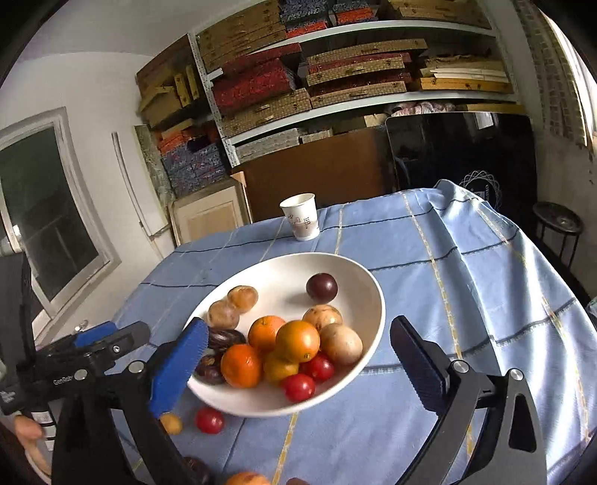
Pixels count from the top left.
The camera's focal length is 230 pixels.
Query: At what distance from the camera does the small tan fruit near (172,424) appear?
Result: 16.5 centimetres
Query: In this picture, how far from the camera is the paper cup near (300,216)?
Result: 45.3 centimetres
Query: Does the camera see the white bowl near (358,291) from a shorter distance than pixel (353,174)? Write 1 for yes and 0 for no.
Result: 1
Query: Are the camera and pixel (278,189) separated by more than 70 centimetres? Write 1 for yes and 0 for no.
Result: 1
